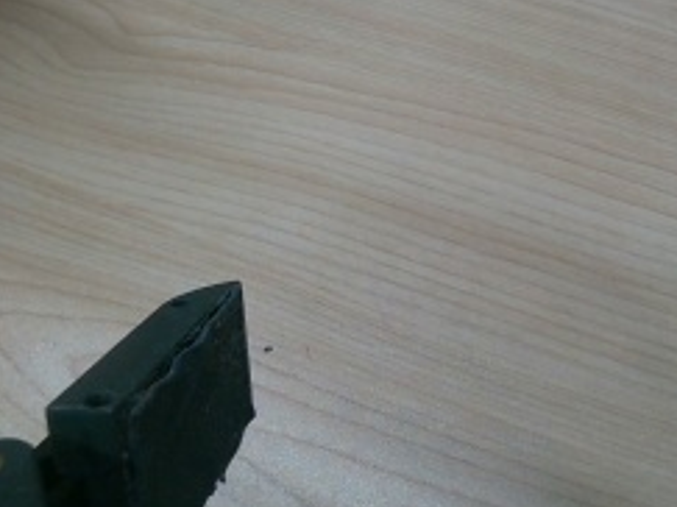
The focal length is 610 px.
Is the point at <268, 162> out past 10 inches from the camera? No.
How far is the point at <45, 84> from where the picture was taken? 8.9 inches.
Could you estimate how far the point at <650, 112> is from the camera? 7.6 inches.
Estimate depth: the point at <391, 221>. 6.8 inches.
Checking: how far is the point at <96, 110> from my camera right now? 8.5 inches.
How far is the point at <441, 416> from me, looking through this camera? 5.3 inches.
